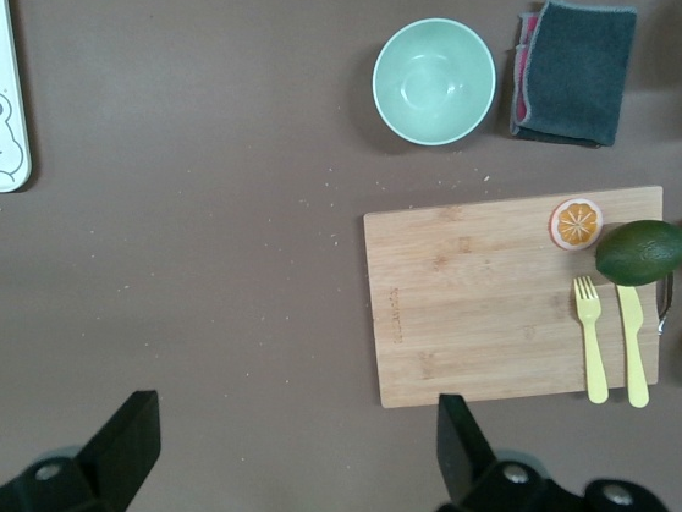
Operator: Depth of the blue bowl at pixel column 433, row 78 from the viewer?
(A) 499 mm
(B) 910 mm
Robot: A
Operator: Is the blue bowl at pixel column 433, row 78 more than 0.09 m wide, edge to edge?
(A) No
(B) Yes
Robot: B
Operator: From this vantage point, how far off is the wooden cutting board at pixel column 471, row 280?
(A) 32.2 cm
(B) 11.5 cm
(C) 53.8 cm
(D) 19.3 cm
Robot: C
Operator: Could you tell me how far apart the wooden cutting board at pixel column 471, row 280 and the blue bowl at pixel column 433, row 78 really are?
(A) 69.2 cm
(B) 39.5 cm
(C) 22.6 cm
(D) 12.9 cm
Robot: C
